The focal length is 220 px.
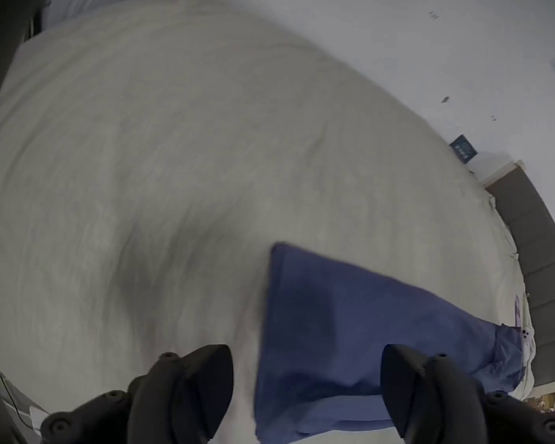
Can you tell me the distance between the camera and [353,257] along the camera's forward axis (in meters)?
0.21

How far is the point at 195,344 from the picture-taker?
12.5 centimetres

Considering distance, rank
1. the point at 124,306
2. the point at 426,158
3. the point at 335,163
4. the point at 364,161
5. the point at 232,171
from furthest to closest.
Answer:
the point at 426,158 → the point at 364,161 → the point at 335,163 → the point at 232,171 → the point at 124,306

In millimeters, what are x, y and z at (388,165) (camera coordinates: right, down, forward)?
(195, -106, 358)

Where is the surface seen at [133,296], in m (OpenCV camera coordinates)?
(-0.097, 0.046, 0.124)

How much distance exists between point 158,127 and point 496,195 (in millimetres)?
1465

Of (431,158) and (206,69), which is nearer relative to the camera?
(206,69)

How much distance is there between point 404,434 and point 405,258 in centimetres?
23.6

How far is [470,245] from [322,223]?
45.5cm

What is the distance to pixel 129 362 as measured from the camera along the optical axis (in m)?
0.10

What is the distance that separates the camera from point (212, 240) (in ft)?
0.55

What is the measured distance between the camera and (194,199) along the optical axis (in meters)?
0.18

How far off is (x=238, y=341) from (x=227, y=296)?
0.03 m

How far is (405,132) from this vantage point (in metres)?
0.54

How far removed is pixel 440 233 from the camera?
339mm

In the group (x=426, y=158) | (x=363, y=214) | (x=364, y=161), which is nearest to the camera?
(x=363, y=214)

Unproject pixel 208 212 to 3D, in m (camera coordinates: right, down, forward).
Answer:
(-0.056, -0.008, 0.176)

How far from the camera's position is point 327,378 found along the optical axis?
0.460ft

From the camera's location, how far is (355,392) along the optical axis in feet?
0.46

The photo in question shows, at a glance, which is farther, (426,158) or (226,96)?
(426,158)

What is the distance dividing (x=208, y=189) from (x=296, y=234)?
0.09m

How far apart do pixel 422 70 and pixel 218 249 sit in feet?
3.78

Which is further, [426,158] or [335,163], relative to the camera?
[426,158]
